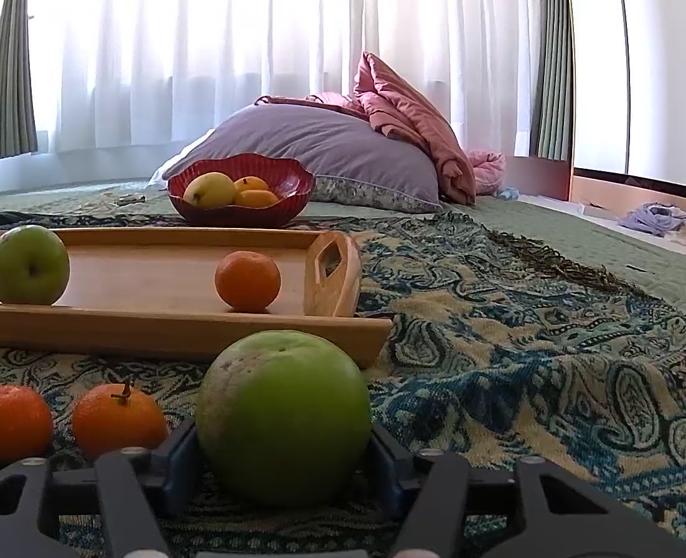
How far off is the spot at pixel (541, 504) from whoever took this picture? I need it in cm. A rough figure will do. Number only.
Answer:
7
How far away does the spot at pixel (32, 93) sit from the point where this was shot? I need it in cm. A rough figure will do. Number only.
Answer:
146
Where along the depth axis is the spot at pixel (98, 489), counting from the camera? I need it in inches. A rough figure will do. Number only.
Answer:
3
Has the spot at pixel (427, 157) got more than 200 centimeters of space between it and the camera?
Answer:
Nope
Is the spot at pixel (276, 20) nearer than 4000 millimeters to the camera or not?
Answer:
Yep
